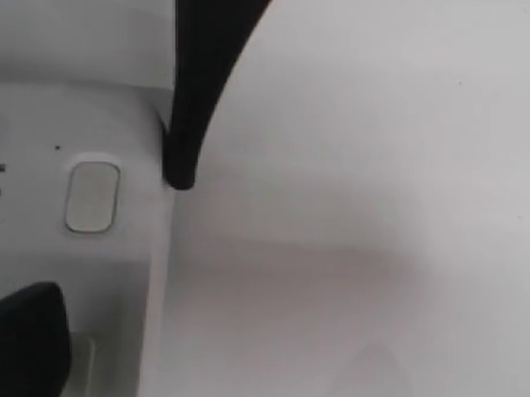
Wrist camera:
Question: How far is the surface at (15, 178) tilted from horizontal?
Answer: 1 degree

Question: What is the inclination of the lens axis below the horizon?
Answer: 74 degrees

